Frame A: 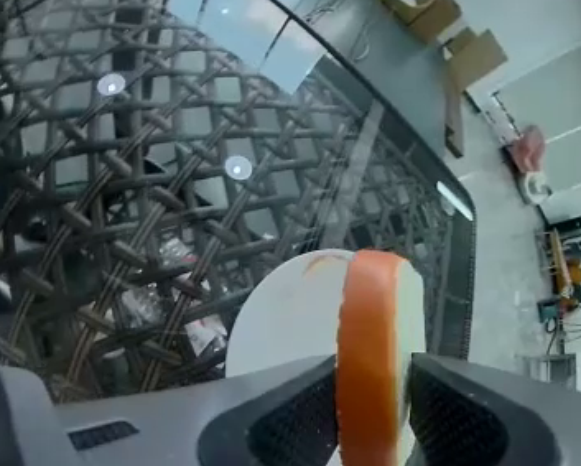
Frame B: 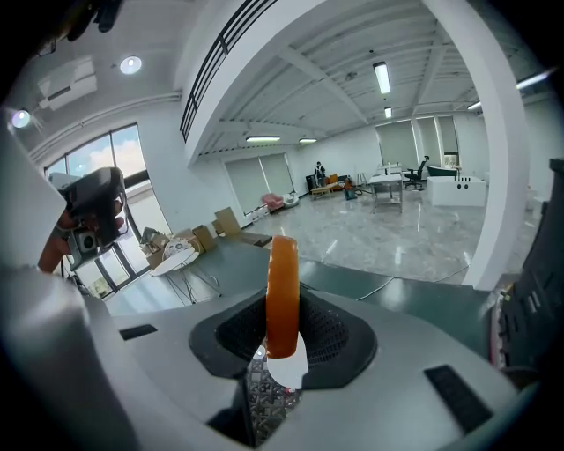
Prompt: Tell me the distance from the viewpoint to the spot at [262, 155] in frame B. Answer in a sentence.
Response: The spot at [262, 155] in frame B appears at a camera distance of 5.45 metres.

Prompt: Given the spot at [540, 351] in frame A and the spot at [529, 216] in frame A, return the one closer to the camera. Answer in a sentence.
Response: Comparing the spot at [540, 351] in frame A and the spot at [529, 216] in frame A, the smaller distance from the camera belongs to the spot at [540, 351] in frame A.

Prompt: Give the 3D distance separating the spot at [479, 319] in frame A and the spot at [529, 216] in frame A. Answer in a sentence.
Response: Going straight from the spot at [479, 319] in frame A to the spot at [529, 216] in frame A covers 3.79 metres.

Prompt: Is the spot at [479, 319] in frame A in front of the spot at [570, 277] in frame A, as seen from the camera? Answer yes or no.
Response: yes

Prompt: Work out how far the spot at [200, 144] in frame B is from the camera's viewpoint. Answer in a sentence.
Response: Relative to the camera, the spot at [200, 144] in frame B sits at a depth of 2.40 metres.

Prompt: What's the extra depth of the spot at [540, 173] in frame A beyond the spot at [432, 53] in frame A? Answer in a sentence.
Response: Measured from the camera, the spot at [540, 173] in frame A sits behind the spot at [432, 53] in frame A by 1.01 metres.

